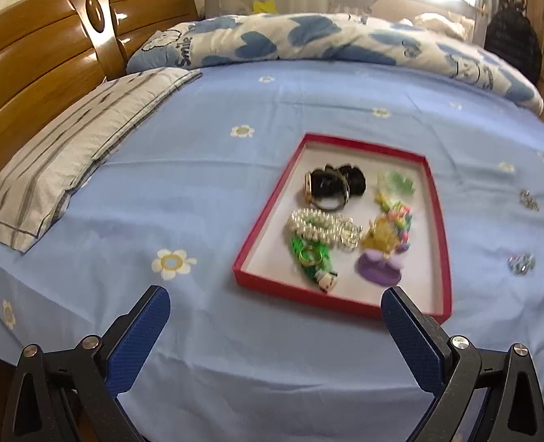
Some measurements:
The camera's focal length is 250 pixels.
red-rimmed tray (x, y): (270, 209)
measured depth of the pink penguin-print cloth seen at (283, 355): Not found.
